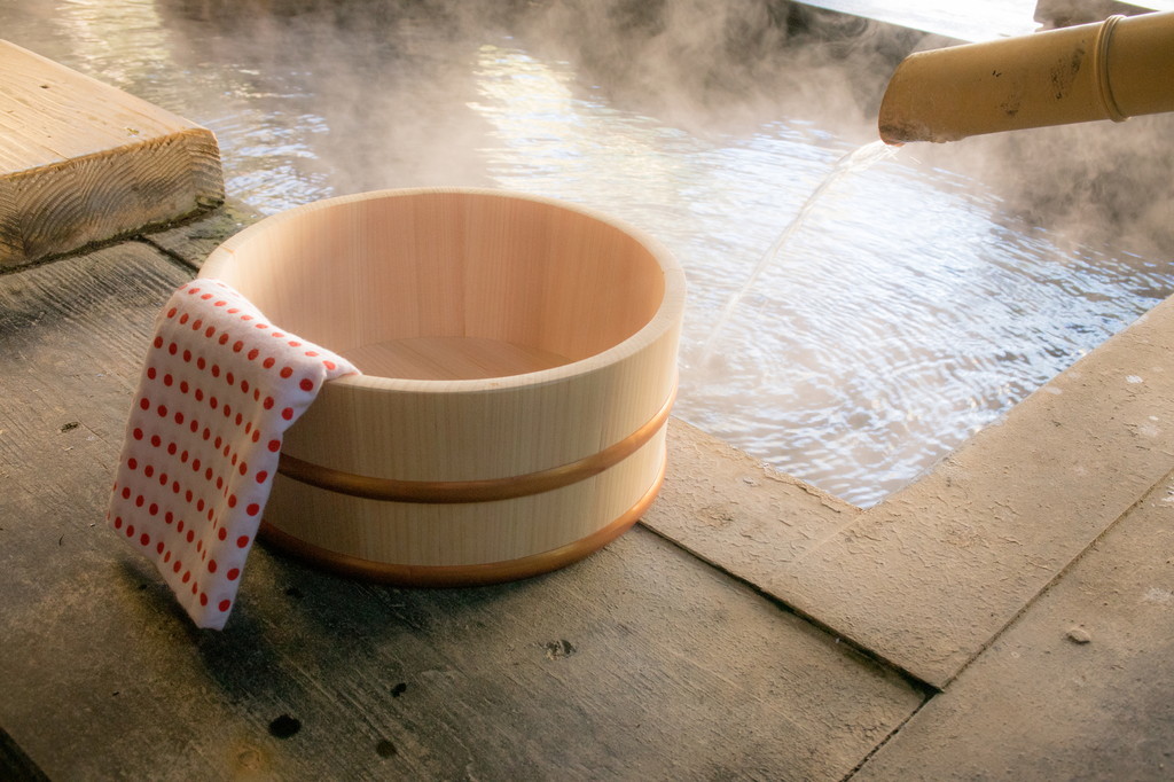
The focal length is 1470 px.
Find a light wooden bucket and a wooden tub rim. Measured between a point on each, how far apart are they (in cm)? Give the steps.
Light wooden bucket: pixel (466, 380), depth ≈ 75.7 cm
Wooden tub rim: pixel (510, 381), depth ≈ 64.1 cm
Gap in the image plane ≈ 3.0 cm
Depth gap = 75.7 - 64.1 = 11.6 cm
Straight-line distance = sqrt(gap in the image plane^2 + depth gap^2) = sqrt(3.0^2 + 11.6^2) = 12.0 cm
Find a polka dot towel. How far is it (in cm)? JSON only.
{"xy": [210, 439], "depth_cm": 66.0}
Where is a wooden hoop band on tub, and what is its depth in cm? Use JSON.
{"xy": [466, 572], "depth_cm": 69.6}
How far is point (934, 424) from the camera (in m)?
1.008
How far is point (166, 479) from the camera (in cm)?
67.9
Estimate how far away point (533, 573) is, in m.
0.709
